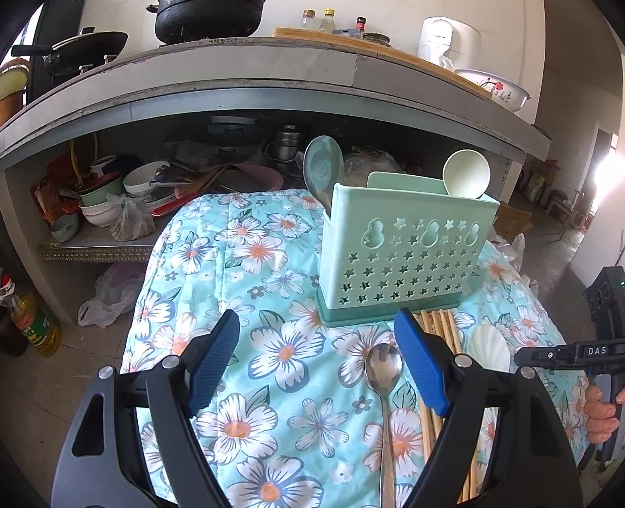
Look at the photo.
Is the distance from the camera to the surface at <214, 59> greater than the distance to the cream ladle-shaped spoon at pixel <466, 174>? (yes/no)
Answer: yes
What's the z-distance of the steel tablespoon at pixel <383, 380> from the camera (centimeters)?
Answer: 20 cm
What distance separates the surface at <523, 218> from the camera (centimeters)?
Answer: 87 cm
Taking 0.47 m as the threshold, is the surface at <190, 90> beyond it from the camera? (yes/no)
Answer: no
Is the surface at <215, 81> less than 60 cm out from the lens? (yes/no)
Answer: yes
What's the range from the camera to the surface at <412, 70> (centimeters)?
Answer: 29 cm
